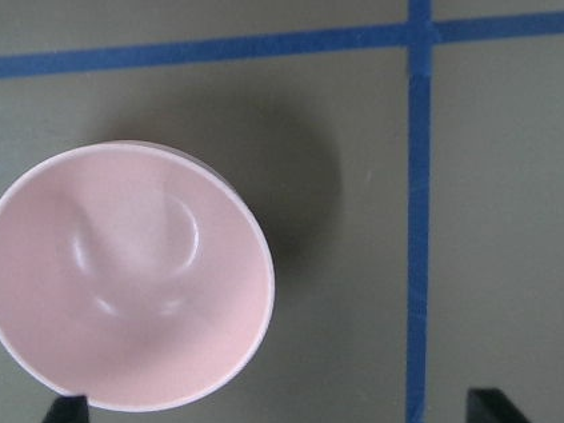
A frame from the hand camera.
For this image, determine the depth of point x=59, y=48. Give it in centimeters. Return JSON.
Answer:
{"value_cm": 26.4}
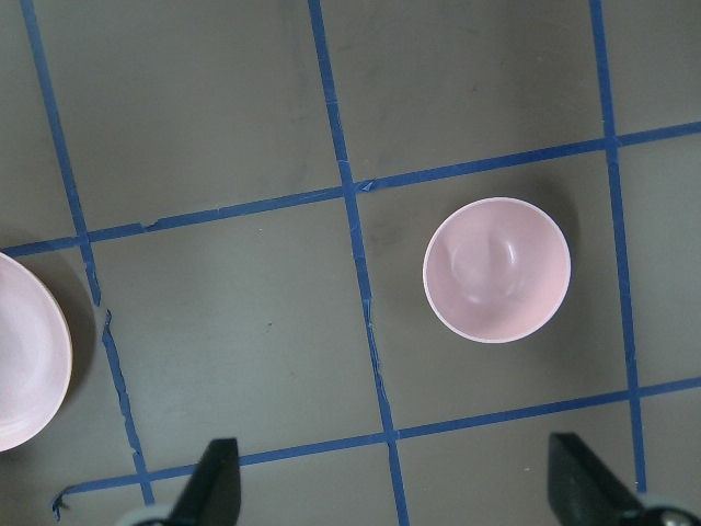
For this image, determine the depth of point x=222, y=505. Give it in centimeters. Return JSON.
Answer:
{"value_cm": 12.7}
